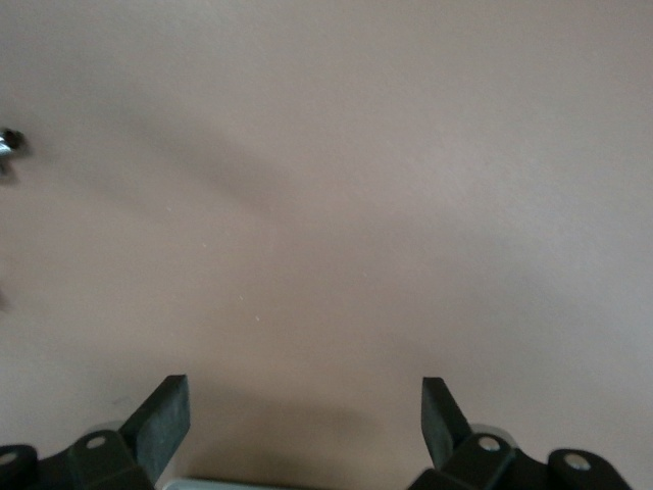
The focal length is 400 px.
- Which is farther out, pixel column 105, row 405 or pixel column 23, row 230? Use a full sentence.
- Depth comparison of pixel column 105, row 405 and pixel column 23, row 230: the farther is pixel column 105, row 405.
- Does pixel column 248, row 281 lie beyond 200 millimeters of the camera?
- yes
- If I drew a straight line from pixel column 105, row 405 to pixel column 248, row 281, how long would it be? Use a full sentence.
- The distance separating pixel column 105, row 405 and pixel column 248, row 281 is roughly 211 millimeters.
